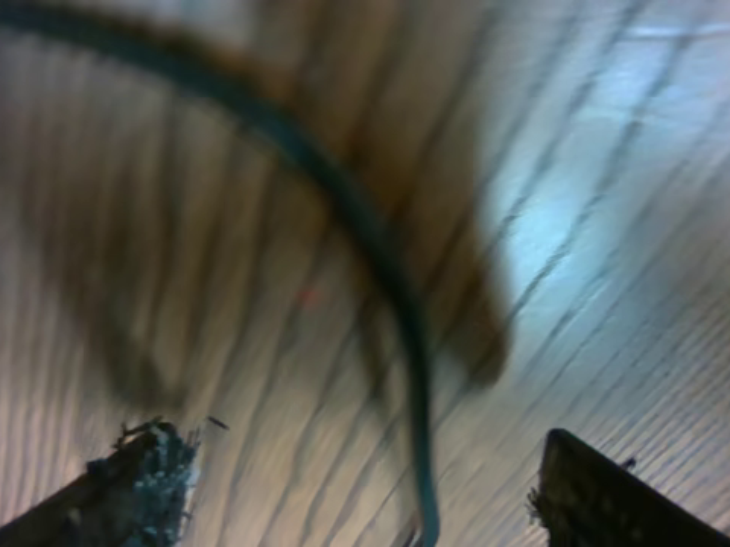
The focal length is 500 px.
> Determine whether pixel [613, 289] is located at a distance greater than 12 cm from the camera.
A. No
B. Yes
A
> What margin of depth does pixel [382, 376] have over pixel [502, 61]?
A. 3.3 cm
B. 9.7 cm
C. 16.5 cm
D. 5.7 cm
A
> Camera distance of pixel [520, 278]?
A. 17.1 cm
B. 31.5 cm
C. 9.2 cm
C
